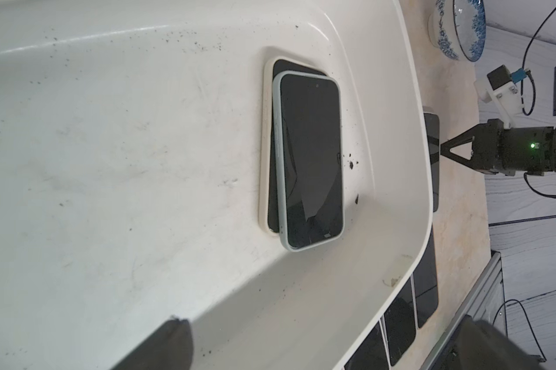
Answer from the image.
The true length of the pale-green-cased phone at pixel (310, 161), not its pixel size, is 0.149 metres.
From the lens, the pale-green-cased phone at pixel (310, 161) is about 0.272 metres away.
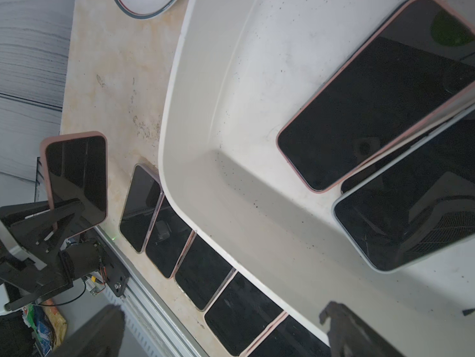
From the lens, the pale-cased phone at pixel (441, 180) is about 0.164 metres away.
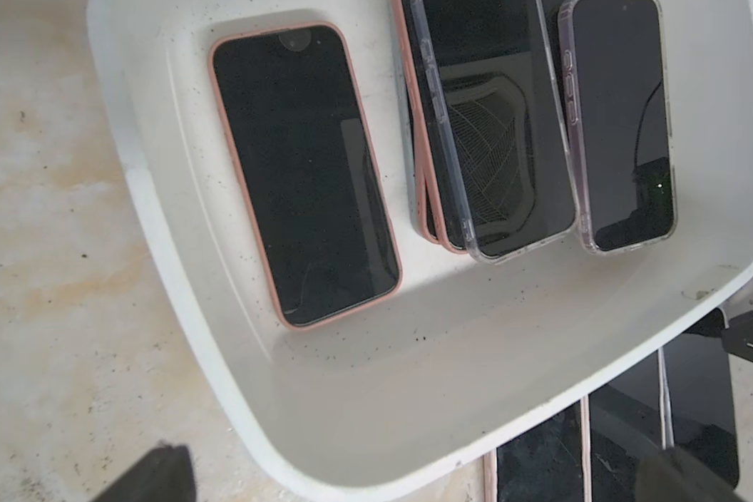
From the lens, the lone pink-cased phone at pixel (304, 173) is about 0.255 metres away.
